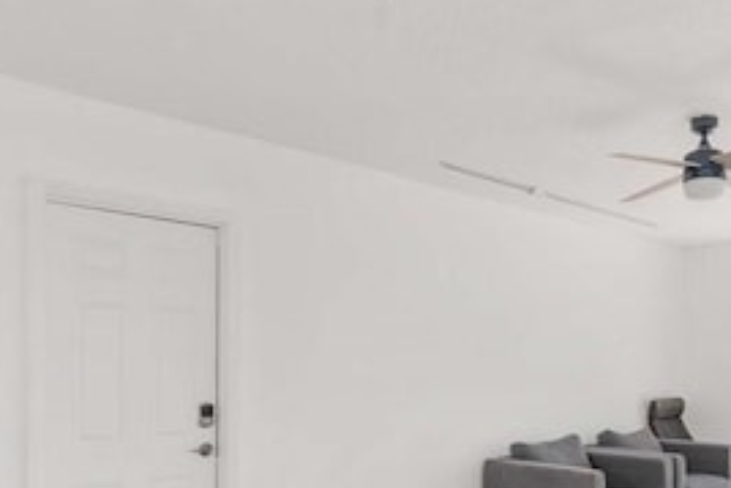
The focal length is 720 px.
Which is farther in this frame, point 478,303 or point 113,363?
point 478,303

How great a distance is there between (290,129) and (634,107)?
1.69 meters

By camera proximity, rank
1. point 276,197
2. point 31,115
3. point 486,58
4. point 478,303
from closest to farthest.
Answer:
point 486,58 < point 31,115 < point 276,197 < point 478,303

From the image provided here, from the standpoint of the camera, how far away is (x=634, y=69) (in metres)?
2.82

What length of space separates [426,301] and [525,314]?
98 cm

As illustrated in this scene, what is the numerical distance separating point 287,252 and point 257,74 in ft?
3.68

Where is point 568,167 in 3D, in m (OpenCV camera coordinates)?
(1.22, -0.45, 4.21)

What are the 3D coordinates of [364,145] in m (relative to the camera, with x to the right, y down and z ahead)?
(0.04, -0.50, 4.06)

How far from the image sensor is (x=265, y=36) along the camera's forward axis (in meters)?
2.89

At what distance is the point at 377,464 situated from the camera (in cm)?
423

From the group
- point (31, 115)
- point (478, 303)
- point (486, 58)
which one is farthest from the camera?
point (478, 303)

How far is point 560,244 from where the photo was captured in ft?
18.2

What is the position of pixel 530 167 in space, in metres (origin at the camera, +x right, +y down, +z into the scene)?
(0.99, -0.44, 4.26)

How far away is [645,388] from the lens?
20.1ft

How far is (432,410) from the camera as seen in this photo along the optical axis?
14.9ft

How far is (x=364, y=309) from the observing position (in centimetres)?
433

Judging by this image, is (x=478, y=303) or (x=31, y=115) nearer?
(x=31, y=115)

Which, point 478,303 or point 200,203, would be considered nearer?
point 200,203

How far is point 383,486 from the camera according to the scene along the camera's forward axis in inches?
167

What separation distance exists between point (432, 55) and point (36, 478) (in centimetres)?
234

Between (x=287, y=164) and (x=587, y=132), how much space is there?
1606mm

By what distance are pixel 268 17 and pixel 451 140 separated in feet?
4.54

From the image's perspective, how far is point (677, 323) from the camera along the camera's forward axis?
652 centimetres
